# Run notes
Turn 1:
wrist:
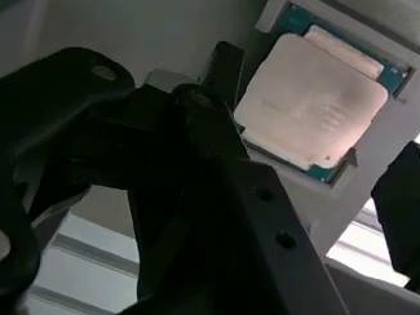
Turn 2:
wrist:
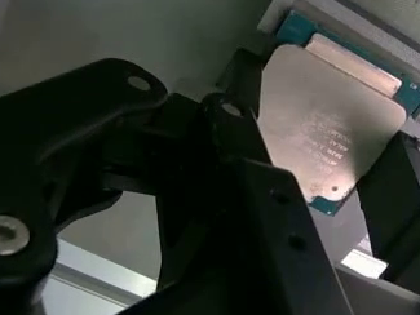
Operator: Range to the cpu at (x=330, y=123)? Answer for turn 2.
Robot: about 140 mm
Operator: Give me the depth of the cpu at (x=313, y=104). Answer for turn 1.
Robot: about 172 mm
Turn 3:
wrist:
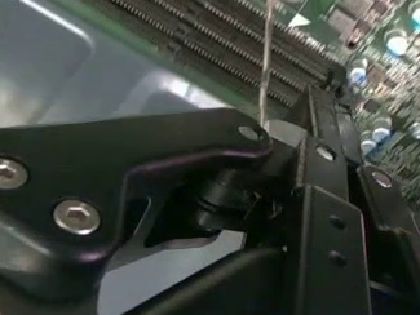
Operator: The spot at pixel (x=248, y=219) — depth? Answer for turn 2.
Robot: about 79 mm
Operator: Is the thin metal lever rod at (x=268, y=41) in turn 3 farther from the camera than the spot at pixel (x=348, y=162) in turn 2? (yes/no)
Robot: yes
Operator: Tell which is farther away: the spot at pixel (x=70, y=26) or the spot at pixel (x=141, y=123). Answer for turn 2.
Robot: the spot at pixel (x=70, y=26)
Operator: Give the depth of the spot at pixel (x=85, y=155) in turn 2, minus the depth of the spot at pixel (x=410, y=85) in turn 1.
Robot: -62 mm
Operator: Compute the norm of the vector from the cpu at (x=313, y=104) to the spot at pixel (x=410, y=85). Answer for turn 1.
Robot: about 33 mm
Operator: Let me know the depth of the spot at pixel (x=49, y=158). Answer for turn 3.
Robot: about 82 mm
